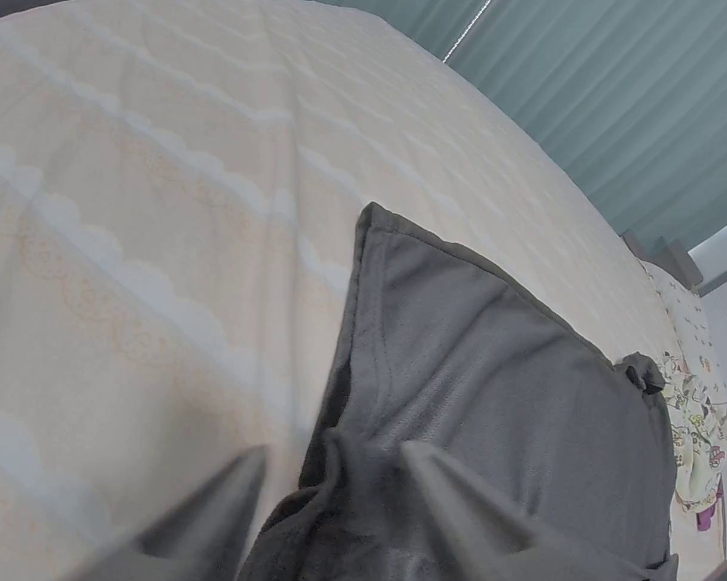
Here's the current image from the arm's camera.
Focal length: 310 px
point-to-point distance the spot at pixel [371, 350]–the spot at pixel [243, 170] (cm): 12.7
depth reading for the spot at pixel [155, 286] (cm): 10.9
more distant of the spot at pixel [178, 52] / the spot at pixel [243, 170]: spot at pixel [178, 52]
